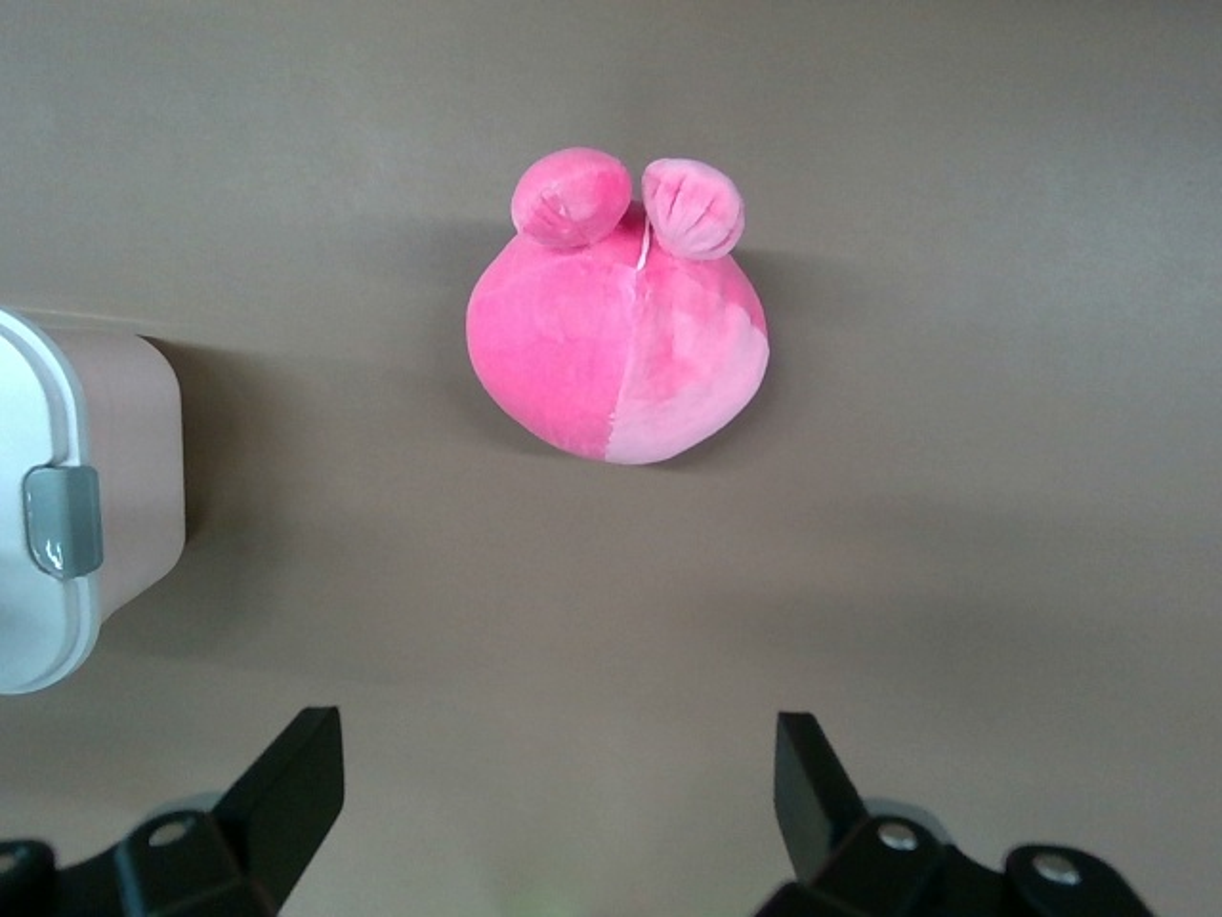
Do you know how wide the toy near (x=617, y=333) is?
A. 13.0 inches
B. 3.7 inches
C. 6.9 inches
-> C
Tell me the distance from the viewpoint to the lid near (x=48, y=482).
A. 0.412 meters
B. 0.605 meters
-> A
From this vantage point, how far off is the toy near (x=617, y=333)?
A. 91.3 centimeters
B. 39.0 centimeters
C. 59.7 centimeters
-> B
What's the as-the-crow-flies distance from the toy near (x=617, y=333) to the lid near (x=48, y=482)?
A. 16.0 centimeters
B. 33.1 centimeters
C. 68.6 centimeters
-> B
